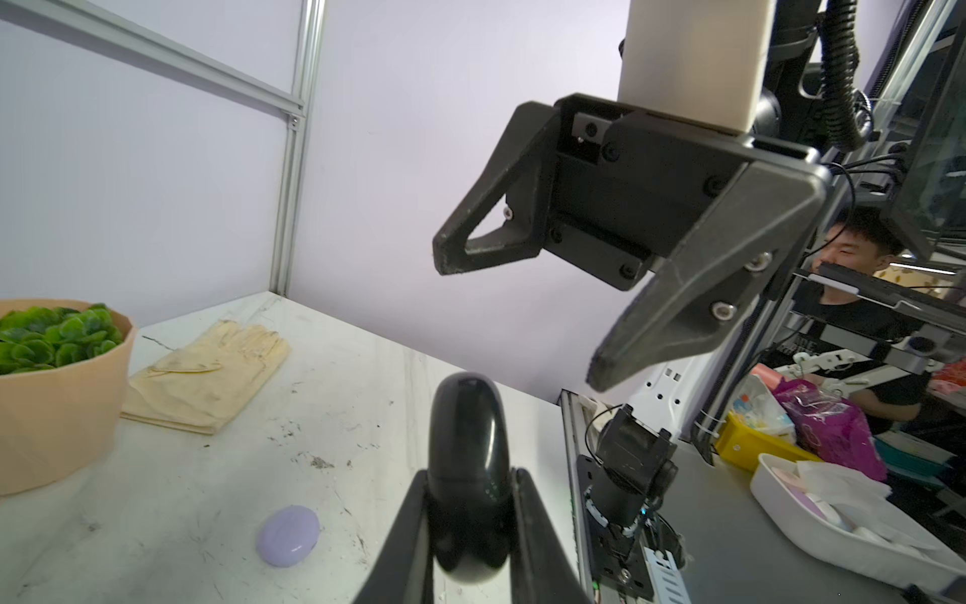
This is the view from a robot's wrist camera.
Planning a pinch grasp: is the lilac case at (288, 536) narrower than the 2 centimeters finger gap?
Nope.
